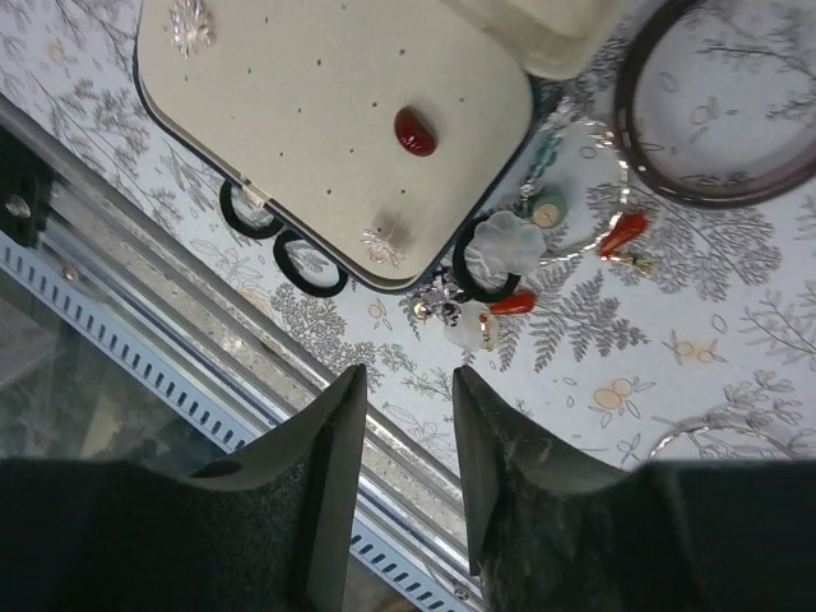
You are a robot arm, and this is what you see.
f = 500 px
Input: Tool tip moves 10 centimetres along its heading. Still short of the red bead afterwards? (yes/no)
Output: no
